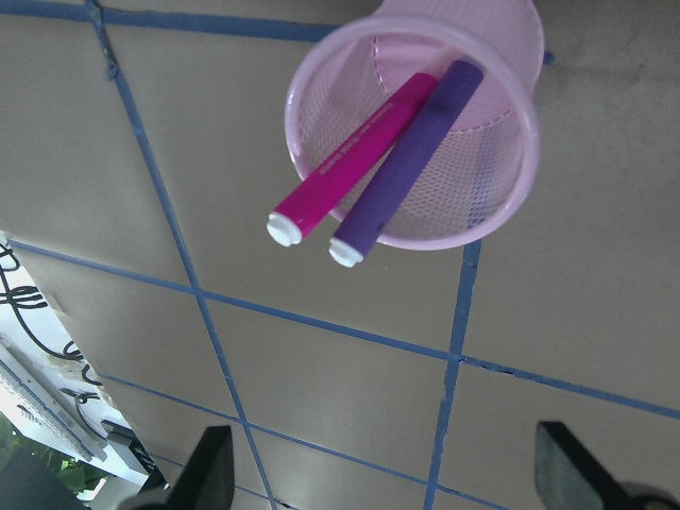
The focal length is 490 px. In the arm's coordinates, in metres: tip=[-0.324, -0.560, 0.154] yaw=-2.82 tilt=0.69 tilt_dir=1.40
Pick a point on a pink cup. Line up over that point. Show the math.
Pink cup: pixel (485, 180)
Spot straight below the gripper: (471, 172)
Error right in the picture ~ 0.011 m
Error up in the picture ~ 0.035 m
Picture right, in the arm's axes = (cos(yaw), sin(yaw)) = (cos(-2.82), sin(-2.82)) = (-0.949, -0.316)
Picture up, in the arm's axes = (-sin(yaw), cos(yaw)) = (0.316, -0.949)
Move = error right * picture right + error up * picture up = 0.011 * (-0.949, -0.316) + 0.035 * (0.316, -0.949) = (0.001, -0.037) m
Goal = tip + move = (-0.324, -0.560) + (0.001, -0.037) = (-0.323, -0.597) m
Distance to move = sqrt(0.001**2 + (-0.037)**2) = 0.037 m
Already lined up (within 0.02 m)? 0.037 >= 0.02, so no
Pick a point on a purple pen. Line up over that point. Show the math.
Purple pen: pixel (407, 160)
Spot straight below the gripper: (471, 172)
Error right in the picture ~ -0.012 m
Error up in the picture ~ 0.066 m
Picture right, in the arm's axes = (cos(yaw), sin(yaw)) = (cos(-2.82), sin(-2.82)) = (-0.949, -0.316)
Picture up, in the arm's axes = (-sin(yaw), cos(yaw)) = (0.316, -0.949)
Move = error right * picture right + error up * picture up = -0.012 * (-0.949, -0.316) + 0.066 * (0.316, -0.949) = (0.032, -0.059) m
Goal = tip + move = (-0.324, -0.560) + (0.032, -0.059) = (-0.292, -0.619) m
Distance to move = sqrt(0.032**2 + (-0.059)**2) = 0.067 m
Already lined up (within 0.02 m)? 0.067 >= 0.02, so no
